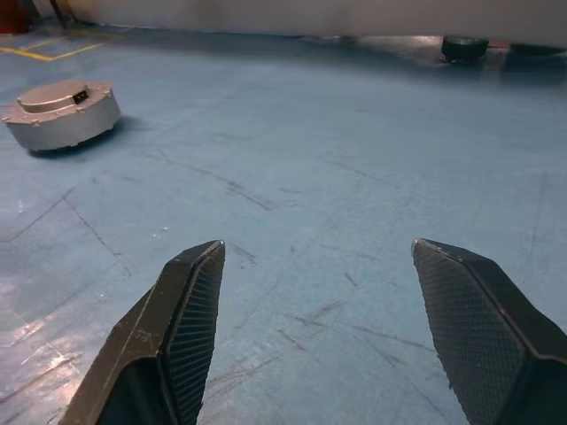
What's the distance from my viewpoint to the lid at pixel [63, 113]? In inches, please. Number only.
11.5

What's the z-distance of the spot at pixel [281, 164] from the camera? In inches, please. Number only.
10.5

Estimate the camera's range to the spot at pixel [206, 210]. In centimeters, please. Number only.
22.9

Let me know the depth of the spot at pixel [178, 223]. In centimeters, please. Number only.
22.2

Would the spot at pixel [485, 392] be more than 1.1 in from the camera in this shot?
yes

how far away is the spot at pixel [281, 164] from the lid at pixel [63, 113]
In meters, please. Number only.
0.192

